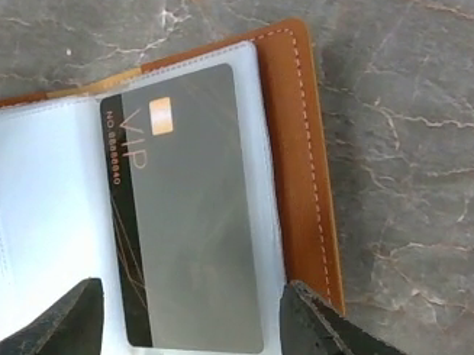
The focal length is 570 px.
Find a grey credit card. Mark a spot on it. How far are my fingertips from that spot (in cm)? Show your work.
Where the fingertips would meet: pixel (189, 293), depth ≈ 14.9 cm
Grey credit card: pixel (176, 174), depth ≈ 17.4 cm
Ahead = object depth - fingertip depth = 17.4 - 14.9 = 2.5 cm
Right of the fingertips ≈ -0.4 cm
Down from the fingertips ≈ -3.3 cm
Total distance = sqrt(ahead^2 + right^2 + down^2) = sqrt(2.5^2 + (-0.4)^2 + (-3.3)^2) = 4.2 cm
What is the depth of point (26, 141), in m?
0.195
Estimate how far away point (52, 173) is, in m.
0.194
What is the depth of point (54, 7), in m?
0.208
